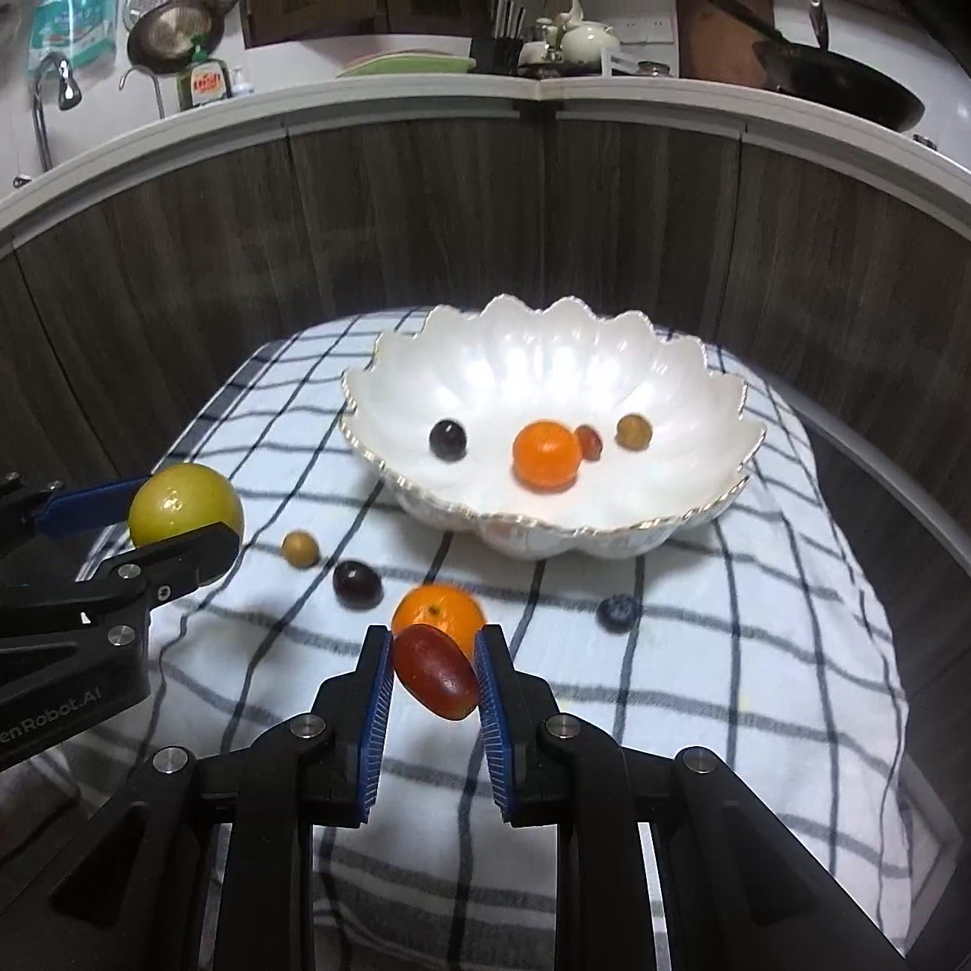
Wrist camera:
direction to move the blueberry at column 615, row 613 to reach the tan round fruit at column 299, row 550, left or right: left
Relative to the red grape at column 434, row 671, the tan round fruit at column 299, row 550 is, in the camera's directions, 0.080 m to the left, 0.017 m up and 0.159 m forward.
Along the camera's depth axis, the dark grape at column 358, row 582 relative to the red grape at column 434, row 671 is farther.
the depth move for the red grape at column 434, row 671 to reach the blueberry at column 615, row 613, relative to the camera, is farther
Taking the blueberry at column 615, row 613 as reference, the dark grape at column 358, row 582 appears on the left side in the photo.
